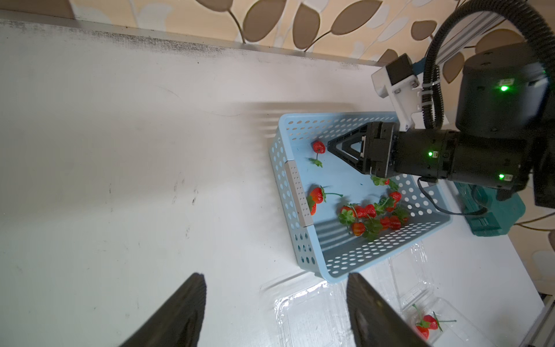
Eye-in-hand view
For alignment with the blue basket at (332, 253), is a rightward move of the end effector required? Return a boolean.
true

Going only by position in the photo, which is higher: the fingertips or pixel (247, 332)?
the fingertips

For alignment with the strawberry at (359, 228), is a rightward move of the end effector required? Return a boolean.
true

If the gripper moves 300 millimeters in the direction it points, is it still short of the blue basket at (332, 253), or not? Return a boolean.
false

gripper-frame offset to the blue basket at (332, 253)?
right: 9.0 centimeters, down: 16.4 centimeters, forward: 16.2 centimeters

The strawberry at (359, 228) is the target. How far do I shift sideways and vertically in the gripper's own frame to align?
right: 14.6 centimeters, down: 15.0 centimeters

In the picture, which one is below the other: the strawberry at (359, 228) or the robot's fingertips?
the robot's fingertips

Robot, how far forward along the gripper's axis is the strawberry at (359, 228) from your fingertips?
20.1 centimeters

